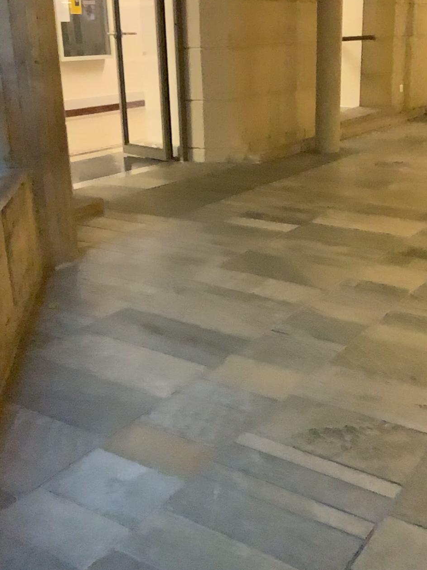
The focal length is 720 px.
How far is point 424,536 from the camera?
61.6 inches

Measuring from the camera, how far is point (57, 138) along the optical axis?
11.0 ft

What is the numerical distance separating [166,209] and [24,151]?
54.8 inches

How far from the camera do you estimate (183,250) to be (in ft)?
11.8

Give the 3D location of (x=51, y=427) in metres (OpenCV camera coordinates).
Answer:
(-0.46, 0.40, 2.05)

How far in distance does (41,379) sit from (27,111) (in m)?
1.31

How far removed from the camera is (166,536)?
1596 millimetres

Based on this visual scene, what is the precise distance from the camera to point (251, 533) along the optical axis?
160 cm

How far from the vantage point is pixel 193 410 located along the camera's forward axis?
2.12m

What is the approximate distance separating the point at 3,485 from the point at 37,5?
81.0 inches

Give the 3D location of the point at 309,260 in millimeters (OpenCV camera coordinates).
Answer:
(456, -115, 3416)

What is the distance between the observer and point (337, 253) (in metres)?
3.50

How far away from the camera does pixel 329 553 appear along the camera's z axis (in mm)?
1530

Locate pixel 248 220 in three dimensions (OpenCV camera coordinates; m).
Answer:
(0.20, -0.37, 4.15)

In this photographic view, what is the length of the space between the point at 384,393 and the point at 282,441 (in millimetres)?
409

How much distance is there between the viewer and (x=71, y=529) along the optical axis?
64.2 inches

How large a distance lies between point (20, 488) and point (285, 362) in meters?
0.97

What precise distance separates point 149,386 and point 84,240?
1.71 meters
